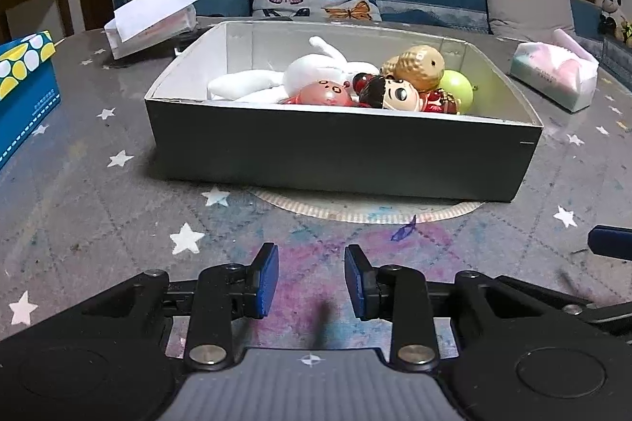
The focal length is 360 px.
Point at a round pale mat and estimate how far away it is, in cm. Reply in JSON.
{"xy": [358, 210], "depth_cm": 24.9}
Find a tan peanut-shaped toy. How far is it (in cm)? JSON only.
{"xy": [420, 64], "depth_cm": 29.1}
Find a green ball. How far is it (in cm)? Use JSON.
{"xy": [459, 88], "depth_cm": 31.1}
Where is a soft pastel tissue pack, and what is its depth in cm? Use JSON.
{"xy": [555, 74], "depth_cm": 39.3}
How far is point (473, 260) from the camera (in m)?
0.213
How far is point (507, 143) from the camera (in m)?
0.222
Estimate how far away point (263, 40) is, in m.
0.377
